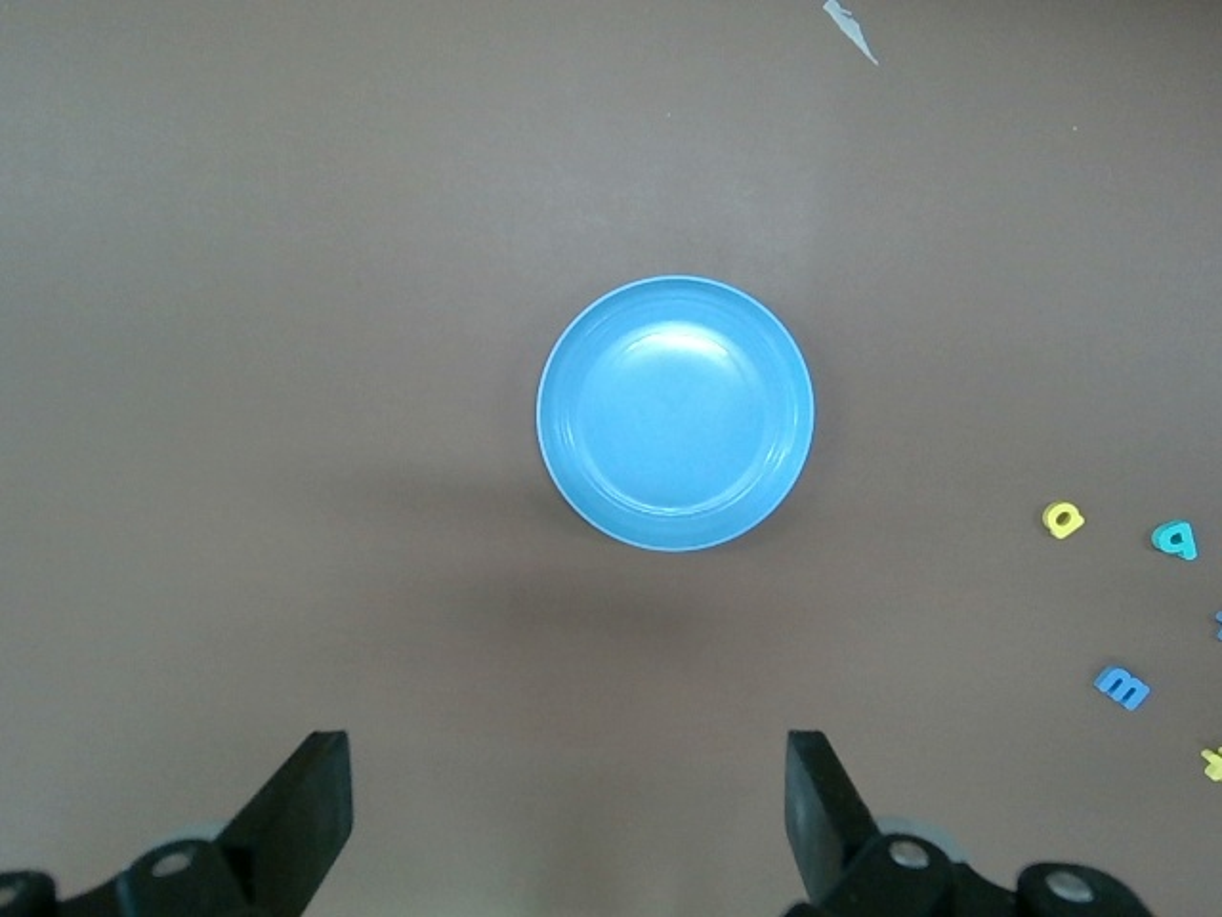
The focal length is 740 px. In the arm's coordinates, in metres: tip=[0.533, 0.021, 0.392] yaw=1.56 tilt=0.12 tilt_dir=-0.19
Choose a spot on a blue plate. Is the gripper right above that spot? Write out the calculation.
Blue plate: at (676, 396)
Where the gripper would land: (613, 444)
Error right in the picture ≈ 0.047 m
Error up in the picture ≈ 0.034 m
Picture right, in the arm's axes = (cos(yaw), sin(yaw)) = (cos(1.56), sin(1.56)) = (0.011, 1.000)
Picture up, in the arm's axes = (-sin(yaw), cos(yaw)) = (-1.000, 0.011)
Move = error right × picture right + error up × picture up = 0.047 × (0.011, 1.000) + 0.034 × (-1.000, 0.011) = (-0.033, 0.047) m
Goal = tip + move = (0.533, 0.021) + (-0.033, 0.047) = (0.500, 0.068) m
Length of the move = √((-0.033)² + 0.047²) = 0.057 m
Lined up (within 0.02 m)? 0.057 ≥ 0.02, so no
